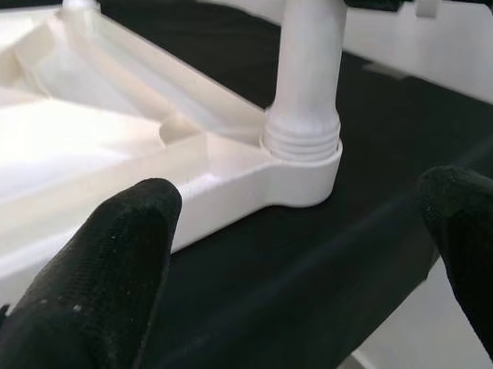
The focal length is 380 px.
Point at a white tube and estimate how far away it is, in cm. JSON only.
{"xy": [302, 130], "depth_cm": 24.8}
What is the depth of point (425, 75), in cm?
56.2
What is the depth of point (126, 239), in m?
0.07
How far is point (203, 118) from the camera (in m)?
0.28
